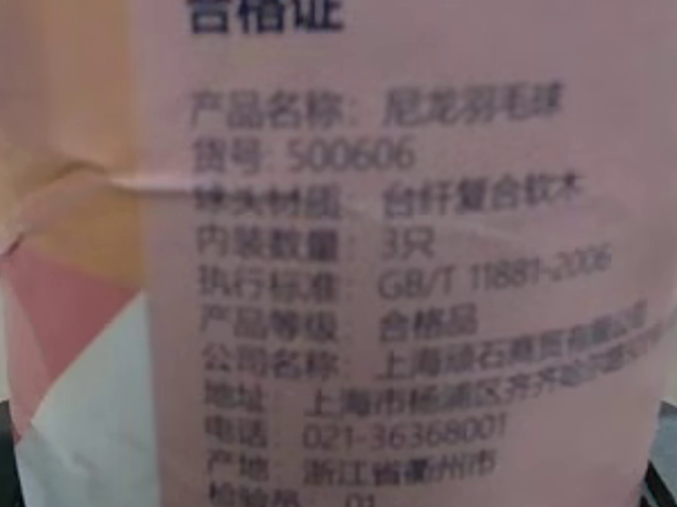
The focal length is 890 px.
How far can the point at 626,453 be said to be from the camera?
6.3 centimetres

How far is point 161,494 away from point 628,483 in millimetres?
33

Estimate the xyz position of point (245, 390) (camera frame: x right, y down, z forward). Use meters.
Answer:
(-0.006, 0.008, 0.054)

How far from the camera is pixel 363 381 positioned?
0.054 metres

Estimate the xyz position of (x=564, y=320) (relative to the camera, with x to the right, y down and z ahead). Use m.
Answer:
(0.014, 0.004, 0.057)

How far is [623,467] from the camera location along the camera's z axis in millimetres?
63

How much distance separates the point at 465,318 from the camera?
5.5 cm

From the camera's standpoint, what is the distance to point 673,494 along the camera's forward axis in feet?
0.222

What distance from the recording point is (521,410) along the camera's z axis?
0.186 feet

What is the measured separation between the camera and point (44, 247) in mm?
56

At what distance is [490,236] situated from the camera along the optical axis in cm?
5.5

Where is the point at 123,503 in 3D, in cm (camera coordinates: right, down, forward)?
(-1.4, 1.6, 5.6)

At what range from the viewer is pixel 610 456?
2.41 inches

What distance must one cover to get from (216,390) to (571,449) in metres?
0.024
